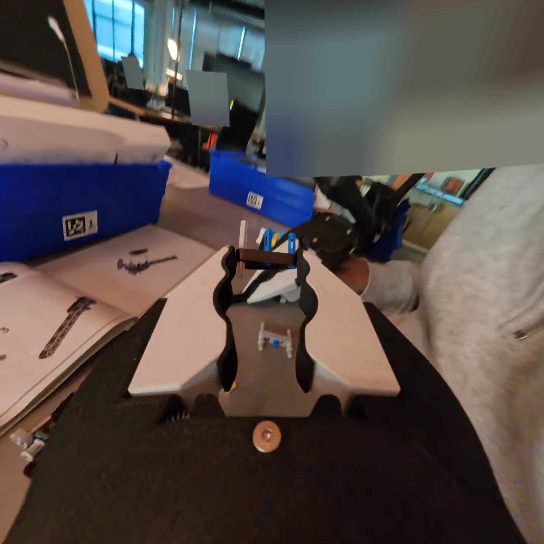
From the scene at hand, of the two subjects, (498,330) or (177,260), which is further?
(177,260)

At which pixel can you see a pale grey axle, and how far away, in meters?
[242,236], 0.155 meters

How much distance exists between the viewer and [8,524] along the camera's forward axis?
0.110 meters

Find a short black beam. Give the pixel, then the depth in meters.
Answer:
(266, 261), 0.145 meters

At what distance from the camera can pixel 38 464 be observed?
12.6 cm

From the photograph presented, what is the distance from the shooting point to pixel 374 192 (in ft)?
7.088

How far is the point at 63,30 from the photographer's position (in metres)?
0.353

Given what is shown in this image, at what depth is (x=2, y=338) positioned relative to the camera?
0.539 feet

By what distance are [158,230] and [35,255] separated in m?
0.157

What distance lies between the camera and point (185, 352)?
0.072m

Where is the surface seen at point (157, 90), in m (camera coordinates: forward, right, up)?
(4.616, -2.221, 3.507)

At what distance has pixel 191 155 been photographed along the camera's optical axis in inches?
106.59

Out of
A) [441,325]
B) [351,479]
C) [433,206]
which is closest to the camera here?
[351,479]

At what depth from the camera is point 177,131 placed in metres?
2.488

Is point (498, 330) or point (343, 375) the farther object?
point (498, 330)

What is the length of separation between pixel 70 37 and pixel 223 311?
0.543 m

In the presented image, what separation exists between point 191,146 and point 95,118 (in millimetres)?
2728

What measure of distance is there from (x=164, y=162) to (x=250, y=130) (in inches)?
100.00

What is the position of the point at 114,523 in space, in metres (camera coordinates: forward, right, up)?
(0.039, -0.026, -0.042)
